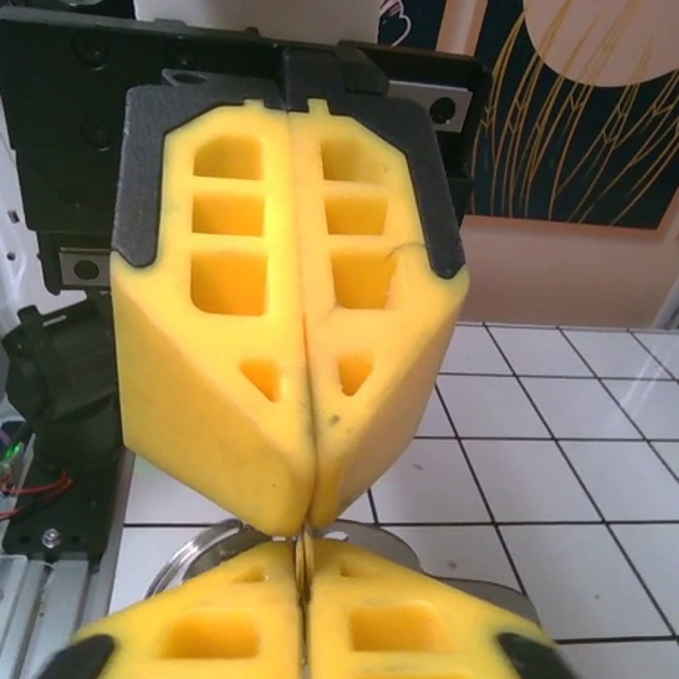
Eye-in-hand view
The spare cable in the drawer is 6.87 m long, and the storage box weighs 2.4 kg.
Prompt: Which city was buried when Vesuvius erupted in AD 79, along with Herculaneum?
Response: Pompeii was buried by the eruption along with Herculaneum.

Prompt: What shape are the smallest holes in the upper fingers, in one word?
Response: Triangular

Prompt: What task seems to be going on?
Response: Passing an object between grippers

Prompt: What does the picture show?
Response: Two pairs of yellow gripper fingers meet tip to tip around a thin metallic object, above a white tiled surface.

Prompt: The point at (x=301, y=560) closer than 30 mm to the fingertips? Yes or no?
Response: yes

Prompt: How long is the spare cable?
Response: The spare cable is 6.87 m long.

